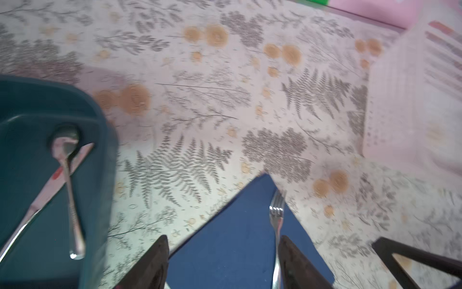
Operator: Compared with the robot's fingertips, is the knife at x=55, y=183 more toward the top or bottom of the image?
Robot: top
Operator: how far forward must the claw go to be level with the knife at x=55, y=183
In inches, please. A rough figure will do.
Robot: 4 in
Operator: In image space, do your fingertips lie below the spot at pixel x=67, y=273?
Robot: no
